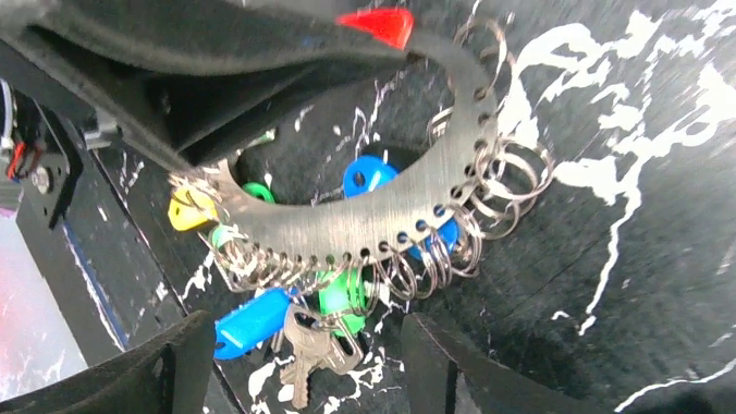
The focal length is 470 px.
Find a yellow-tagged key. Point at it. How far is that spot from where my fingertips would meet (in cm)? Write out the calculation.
Where the fingertips would meet: pixel (305, 322), depth ≈ 14.9 cm
Yellow-tagged key: pixel (186, 217), depth ≈ 24.1 cm
Forward = object depth - fingertip depth = 24.1 - 14.9 = 9.2 cm
Right of the fingertips ≈ -6.6 cm
Down from the fingertips ≈ -4.3 cm
Distance = √(forward² + right² + down²) = √(9.2² + (-6.6)² + (-4.3)²) = 12.1 cm
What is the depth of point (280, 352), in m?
0.224
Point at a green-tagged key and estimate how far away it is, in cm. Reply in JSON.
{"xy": [341, 299], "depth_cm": 19.1}
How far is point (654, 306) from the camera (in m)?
0.132
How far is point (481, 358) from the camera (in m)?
0.101
